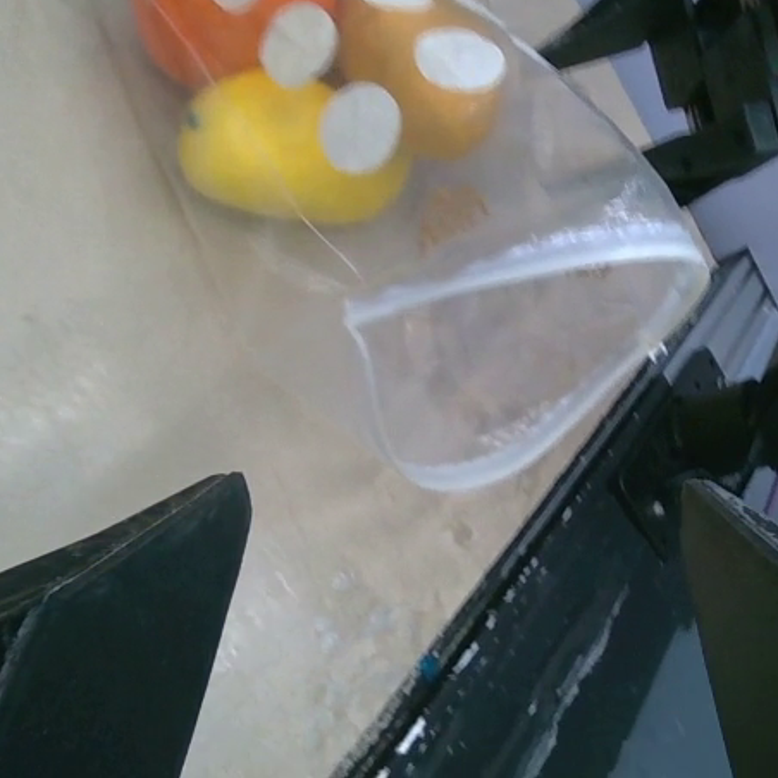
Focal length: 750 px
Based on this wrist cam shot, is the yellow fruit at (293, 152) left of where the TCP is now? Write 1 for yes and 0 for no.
1
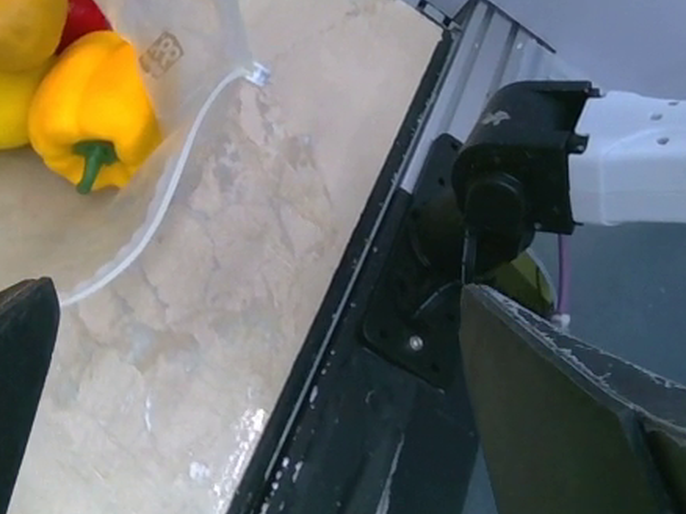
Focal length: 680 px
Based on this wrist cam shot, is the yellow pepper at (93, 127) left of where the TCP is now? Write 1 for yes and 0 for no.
1
